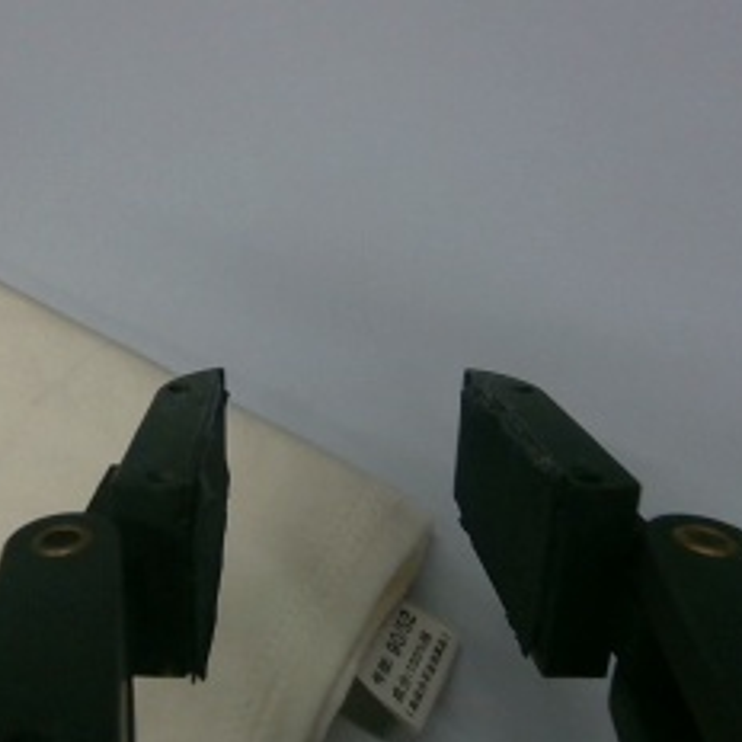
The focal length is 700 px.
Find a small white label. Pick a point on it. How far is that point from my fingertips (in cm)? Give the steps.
Where the fingertips would meet: at (341, 436), depth ≈ 11.2 cm
Small white label: at (407, 663), depth ≈ 11.8 cm
Ahead = object depth − fingertip depth = 11.8 − 11.2 = 0.6 cm
Right of the fingertips ≈ 1.2 cm
Down from the fingertips ≈ 3.9 cm
Straight-line distance = √(ahead² + right² + down²) = √(0.6² + 1.2² + 3.9²) = 4.1 cm
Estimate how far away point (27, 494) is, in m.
0.141
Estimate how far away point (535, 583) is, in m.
0.075
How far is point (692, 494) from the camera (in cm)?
12.7
